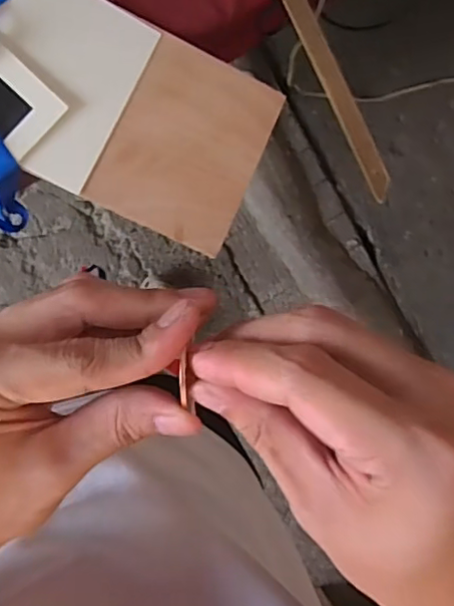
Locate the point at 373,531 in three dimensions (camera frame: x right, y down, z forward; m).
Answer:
(0.044, 0.069, 0.192)

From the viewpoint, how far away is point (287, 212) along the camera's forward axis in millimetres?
1402

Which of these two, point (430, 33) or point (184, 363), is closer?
point (184, 363)

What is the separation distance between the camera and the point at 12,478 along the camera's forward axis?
0.21 meters

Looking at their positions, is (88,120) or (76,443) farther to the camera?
(88,120)

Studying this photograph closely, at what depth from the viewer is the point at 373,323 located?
4.817 ft

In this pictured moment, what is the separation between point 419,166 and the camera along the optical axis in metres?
1.55

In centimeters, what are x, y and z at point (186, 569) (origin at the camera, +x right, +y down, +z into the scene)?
(-2.2, 13.9, 32.1)

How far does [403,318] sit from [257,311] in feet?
1.22

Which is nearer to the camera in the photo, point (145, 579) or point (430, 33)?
point (145, 579)

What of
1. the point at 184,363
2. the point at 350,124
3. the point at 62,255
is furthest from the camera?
the point at 62,255

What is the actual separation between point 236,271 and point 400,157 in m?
0.49

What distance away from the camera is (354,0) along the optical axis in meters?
0.86

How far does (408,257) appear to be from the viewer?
1515mm

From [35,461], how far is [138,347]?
0.190 ft

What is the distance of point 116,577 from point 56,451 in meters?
0.13

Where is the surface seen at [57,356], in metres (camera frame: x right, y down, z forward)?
(-0.058, 0.018, 0.202)

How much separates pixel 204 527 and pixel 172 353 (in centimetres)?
17.6

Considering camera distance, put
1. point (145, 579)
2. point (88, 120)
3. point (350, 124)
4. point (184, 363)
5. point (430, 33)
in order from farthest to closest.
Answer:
point (430, 33), point (350, 124), point (88, 120), point (145, 579), point (184, 363)

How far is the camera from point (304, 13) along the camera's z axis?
25.90 inches

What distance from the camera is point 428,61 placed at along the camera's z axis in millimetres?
1572

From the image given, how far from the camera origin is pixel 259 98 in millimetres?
648

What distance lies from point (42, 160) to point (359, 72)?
1.06 m
